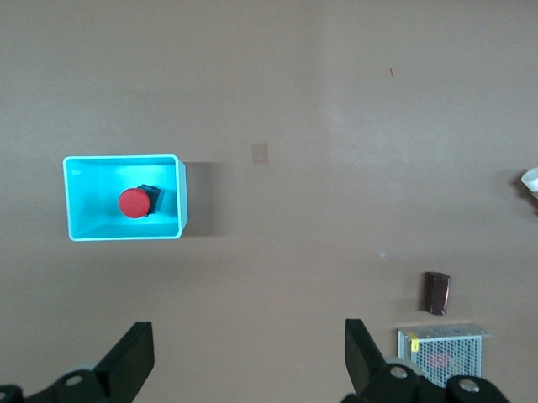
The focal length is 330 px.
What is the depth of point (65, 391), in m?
0.098
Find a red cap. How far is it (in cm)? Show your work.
Pixel: (133, 201)
Edge pixels: (118, 203), (150, 203)
Apparent size = 150 - 118 = 32 px
Actual size ~ 3.8 cm
Distance = focal length * actual size / apparent size = 330 * 3.8 / 32 = 39.2 cm
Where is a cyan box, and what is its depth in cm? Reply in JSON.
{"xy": [96, 180], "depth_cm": 46.7}
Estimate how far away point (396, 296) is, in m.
0.514
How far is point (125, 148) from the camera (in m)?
0.473
